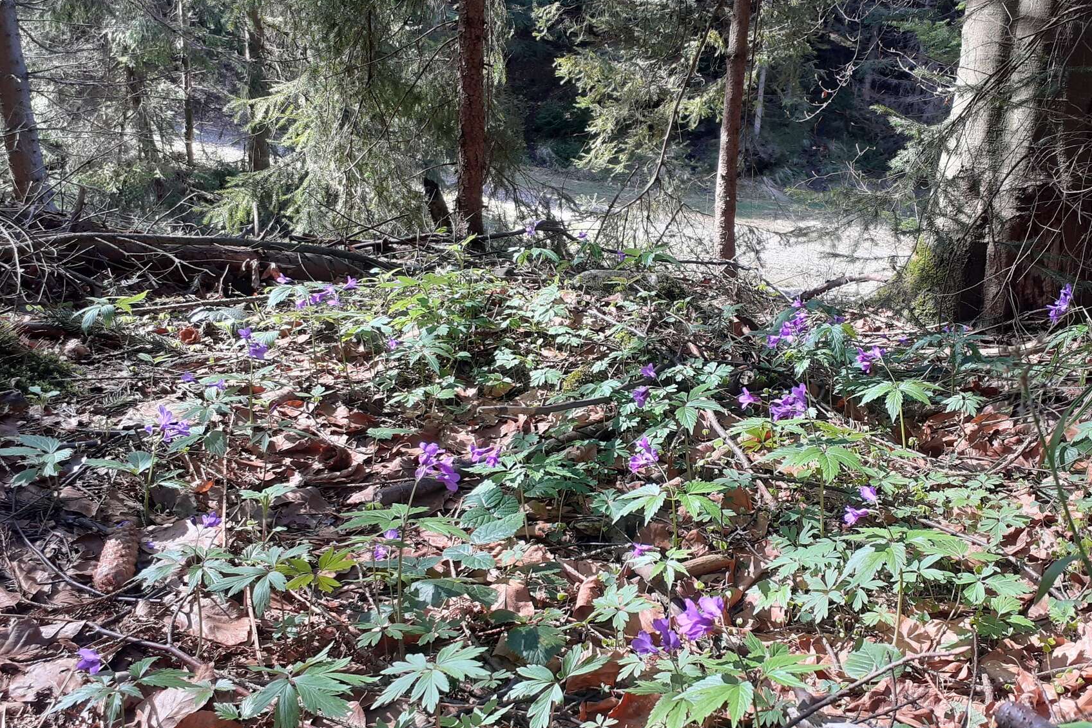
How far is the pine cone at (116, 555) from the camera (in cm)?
253.9
